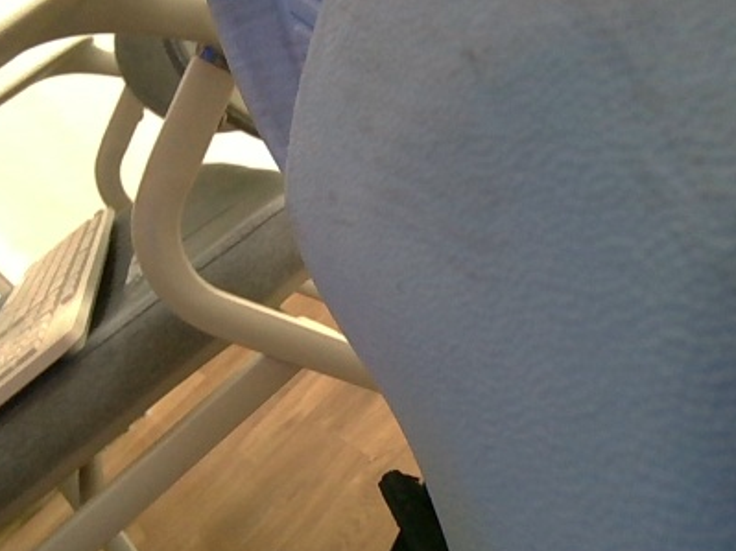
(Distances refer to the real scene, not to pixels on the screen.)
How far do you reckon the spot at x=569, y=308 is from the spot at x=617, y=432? Roughly 12 millimeters.
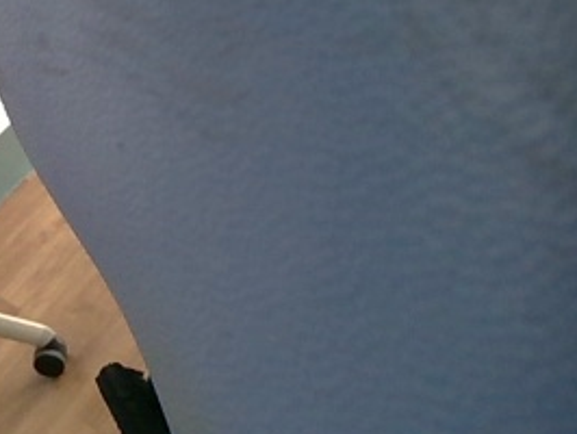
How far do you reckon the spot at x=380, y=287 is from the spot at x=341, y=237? Roughly 5 millimeters.
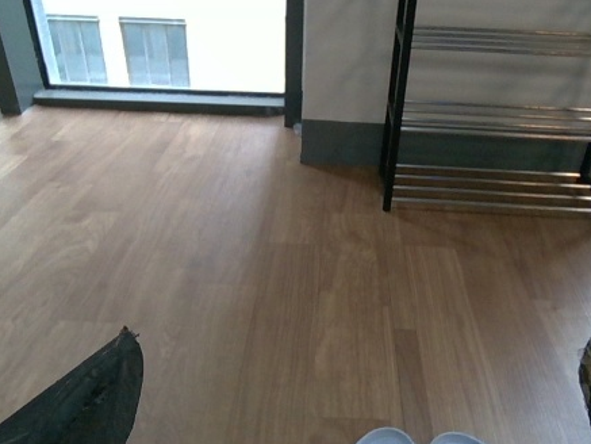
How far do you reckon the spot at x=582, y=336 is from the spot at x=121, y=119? Roughly 1314 millimeters.
